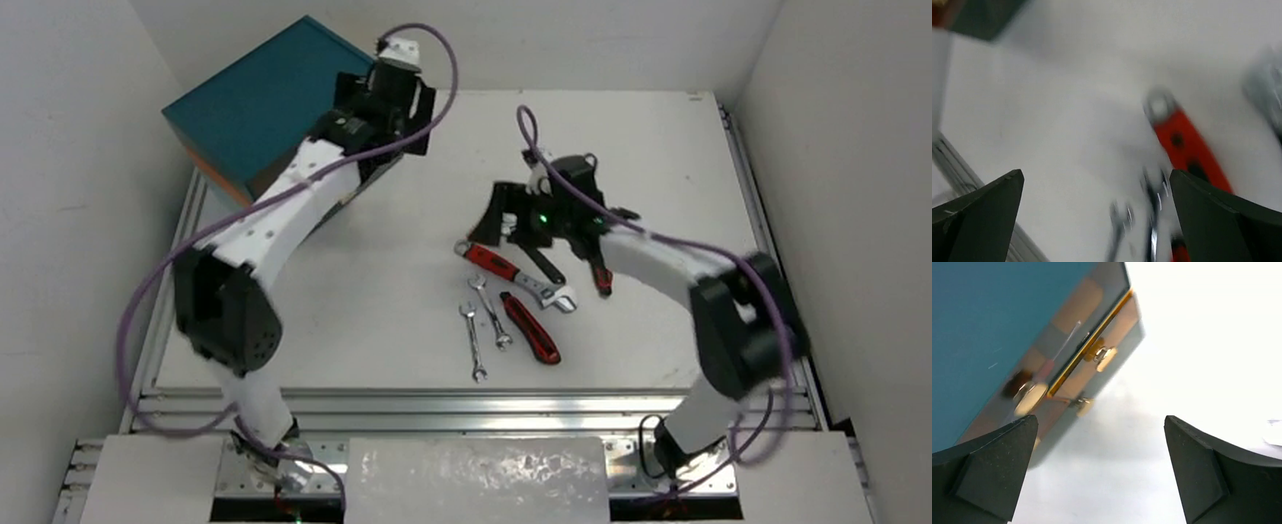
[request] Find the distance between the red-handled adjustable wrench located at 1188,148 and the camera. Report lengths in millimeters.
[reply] 220
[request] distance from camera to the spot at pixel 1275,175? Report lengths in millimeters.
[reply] 194
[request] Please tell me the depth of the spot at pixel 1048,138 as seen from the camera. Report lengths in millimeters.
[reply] 350
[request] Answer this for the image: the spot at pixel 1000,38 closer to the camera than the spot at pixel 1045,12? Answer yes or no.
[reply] no
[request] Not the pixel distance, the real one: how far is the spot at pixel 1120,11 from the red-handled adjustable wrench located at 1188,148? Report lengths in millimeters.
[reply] 168
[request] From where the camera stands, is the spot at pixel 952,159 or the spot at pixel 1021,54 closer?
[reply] spot at pixel 1021,54
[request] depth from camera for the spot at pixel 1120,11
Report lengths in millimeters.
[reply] 277
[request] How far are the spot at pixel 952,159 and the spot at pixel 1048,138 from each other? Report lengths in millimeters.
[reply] 368
